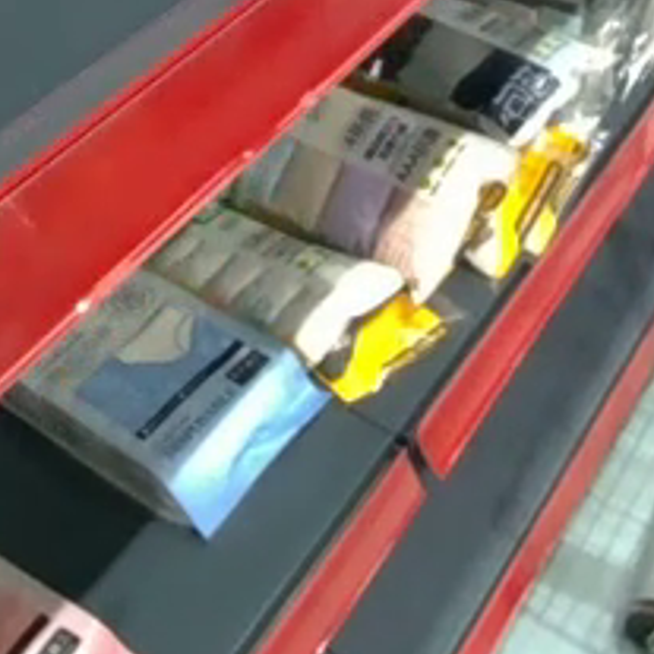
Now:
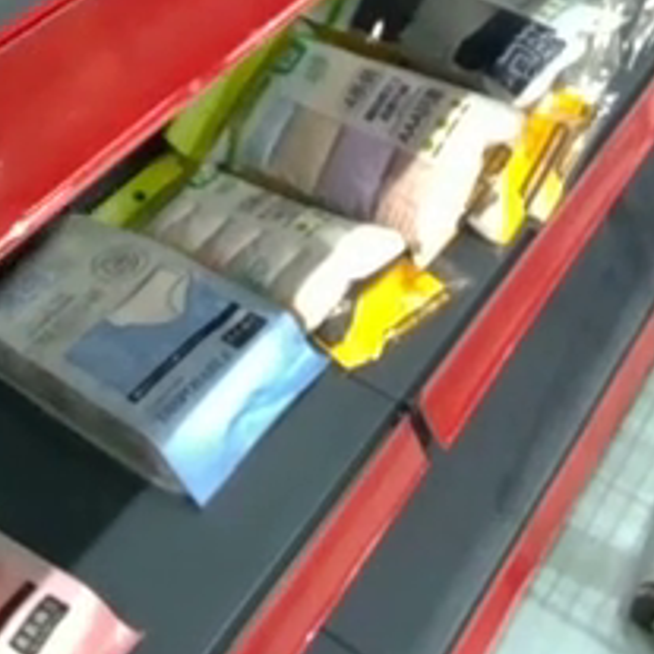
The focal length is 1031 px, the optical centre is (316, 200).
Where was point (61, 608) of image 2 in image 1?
[73, 640]
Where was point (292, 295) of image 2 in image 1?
[293, 332]
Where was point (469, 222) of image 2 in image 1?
[465, 257]
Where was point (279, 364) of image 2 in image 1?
[281, 400]
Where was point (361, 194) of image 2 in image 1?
[361, 232]
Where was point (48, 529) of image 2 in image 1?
[59, 562]
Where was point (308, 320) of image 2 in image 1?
[309, 356]
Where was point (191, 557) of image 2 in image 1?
[197, 587]
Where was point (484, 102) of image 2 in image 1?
[480, 141]
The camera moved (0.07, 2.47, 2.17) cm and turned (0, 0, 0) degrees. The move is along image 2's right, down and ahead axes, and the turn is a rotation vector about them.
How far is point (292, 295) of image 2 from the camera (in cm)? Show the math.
In image 1: (293, 332)
Lens distortion: small
Without the rotation = (293, 332) rotated by (0, 0, 0) degrees = (293, 332)
Parallax in y = 332 - 295 = 37 px
Pixels from centre = 332 - 200 = 132 px
Depth = (focal length · move down - pixels from centre · move ahead) / parallax = (1031 · 2.47 - 132 · 2.17) / 37 = (2546.57 - 286.44) / 37 = 2260.13 / 37 = 61.1 cm
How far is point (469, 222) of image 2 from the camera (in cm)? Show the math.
In image 1: (465, 257)
Lens distortion: small
Without the rotation = (465, 257) rotated by (0, 0, 0) degrees = (465, 257)
Parallax in y = 257 - 222 = 35 px
Pixels from centre = 257 - 200 = 57 px
Depth = (focal length · move down - pixels from centre · move ahead) / parallax = (1031 · 2.47 - 57 · 2.17) / 35 = (2546.57 - 123.69) / 35 = 2422.88 / 35 = 69.2 cm
